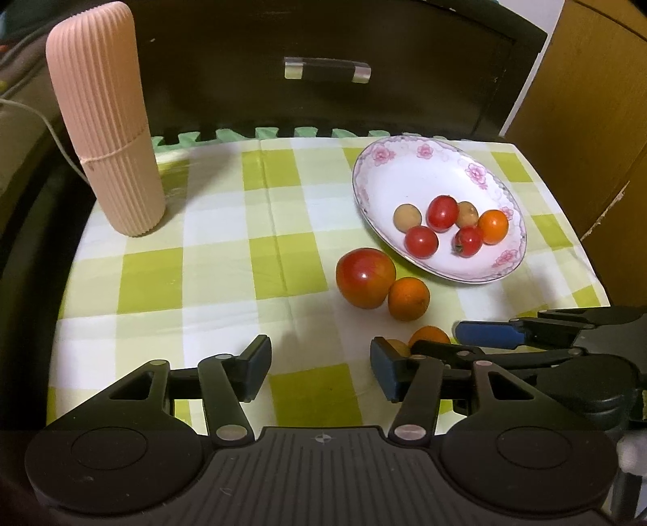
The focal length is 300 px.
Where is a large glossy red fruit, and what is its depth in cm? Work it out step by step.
Pixel: (364, 274)
Opposite edges: (349, 302), (377, 249)
Apparent span = √((377 - 349)² + (302 - 249)²) = 60 px
Real span ≈ 4.2 cm
Distance from the camera = focal length × real span / apparent span = 300 × 4.2 / 60 = 21.0 cm
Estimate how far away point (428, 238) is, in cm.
23.2
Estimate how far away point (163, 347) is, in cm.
18.8
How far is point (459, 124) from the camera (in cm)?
35.2
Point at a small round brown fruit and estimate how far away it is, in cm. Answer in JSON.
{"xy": [407, 216], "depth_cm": 24.7}
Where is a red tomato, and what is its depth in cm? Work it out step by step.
Pixel: (421, 240)
Opposite edges: (408, 229), (433, 254)
Apparent span = √((433 - 408)² + (254 - 229)²) = 35 px
Real span ≈ 2.9 cm
Distance from the camera = focal length × real span / apparent span = 300 × 2.9 / 35 = 24.9 cm
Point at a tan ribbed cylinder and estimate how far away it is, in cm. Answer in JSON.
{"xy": [120, 165], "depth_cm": 16.2}
